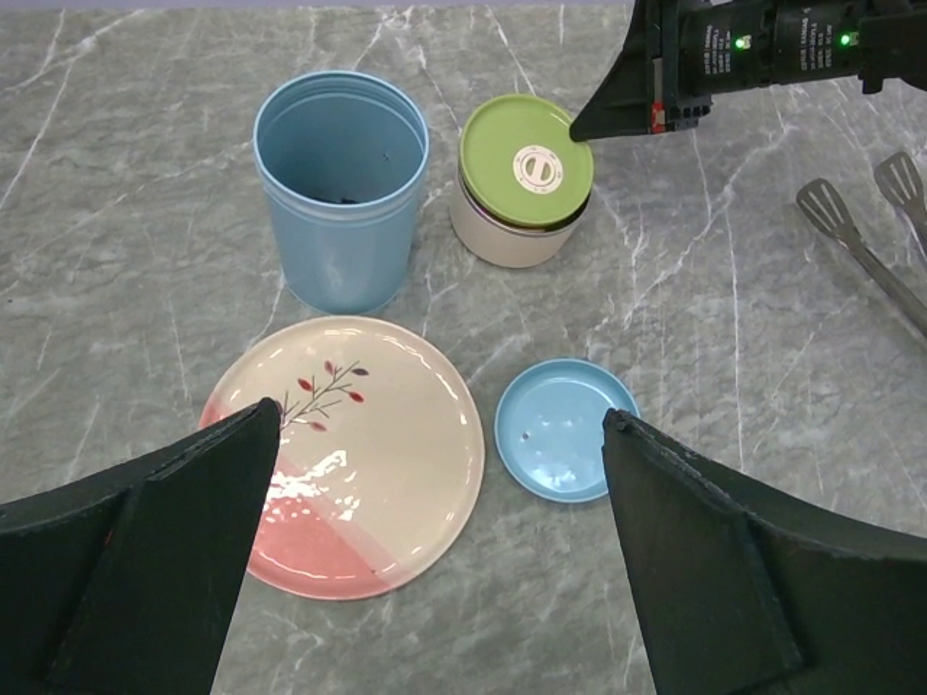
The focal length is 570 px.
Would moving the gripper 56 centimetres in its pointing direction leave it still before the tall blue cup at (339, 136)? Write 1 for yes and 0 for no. 0
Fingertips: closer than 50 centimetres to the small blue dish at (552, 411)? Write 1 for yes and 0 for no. 1
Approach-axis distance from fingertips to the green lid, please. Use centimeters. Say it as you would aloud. Thirty-three centimetres.
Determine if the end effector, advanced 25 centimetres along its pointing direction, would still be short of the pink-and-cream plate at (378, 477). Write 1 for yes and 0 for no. 0
